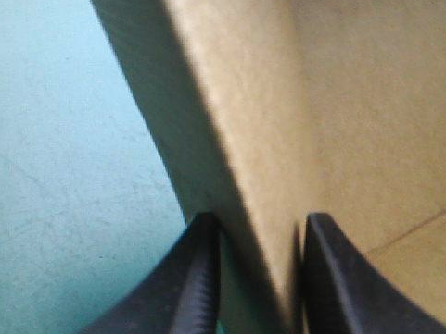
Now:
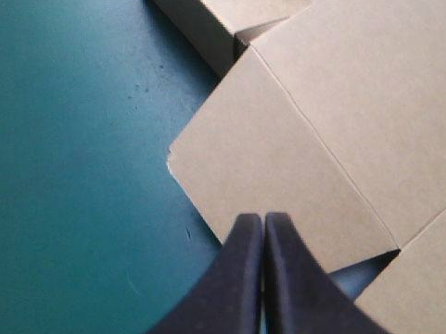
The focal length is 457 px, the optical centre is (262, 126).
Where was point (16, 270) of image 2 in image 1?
out of view
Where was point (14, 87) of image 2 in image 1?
out of view
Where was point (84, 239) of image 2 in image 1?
out of view
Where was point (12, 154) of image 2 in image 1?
out of view
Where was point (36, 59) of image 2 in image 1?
out of view
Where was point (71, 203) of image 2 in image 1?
out of view
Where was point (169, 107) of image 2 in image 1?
out of view
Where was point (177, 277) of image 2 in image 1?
out of view
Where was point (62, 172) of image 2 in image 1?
out of view
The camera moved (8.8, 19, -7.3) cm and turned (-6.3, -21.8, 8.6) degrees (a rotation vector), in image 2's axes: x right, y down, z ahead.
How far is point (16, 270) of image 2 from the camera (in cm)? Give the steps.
Match in image 1: out of view, so can't triangulate
Depth ~ 35.0 cm
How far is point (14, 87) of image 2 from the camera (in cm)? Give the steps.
Match in image 1: out of view, so can't triangulate
Depth ~ 41.8 cm
